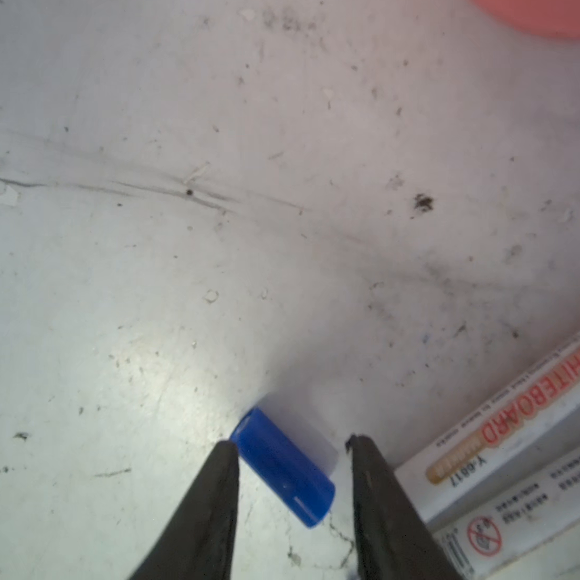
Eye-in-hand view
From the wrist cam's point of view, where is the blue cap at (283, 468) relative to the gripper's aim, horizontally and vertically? 0.0 inches left / 0.6 inches down.
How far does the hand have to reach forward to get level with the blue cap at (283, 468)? ~0.3 inches.
